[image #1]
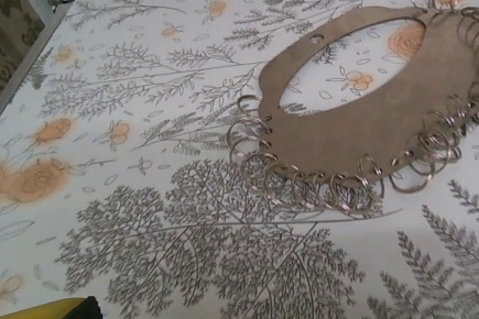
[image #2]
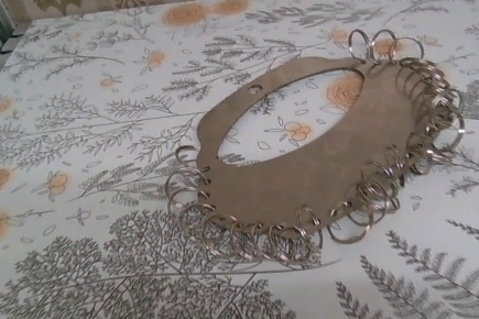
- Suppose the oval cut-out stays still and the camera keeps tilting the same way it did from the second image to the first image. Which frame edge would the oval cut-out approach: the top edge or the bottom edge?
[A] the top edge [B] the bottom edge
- A
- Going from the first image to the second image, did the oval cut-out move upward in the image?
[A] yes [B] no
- B
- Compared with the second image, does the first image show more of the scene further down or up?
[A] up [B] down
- B
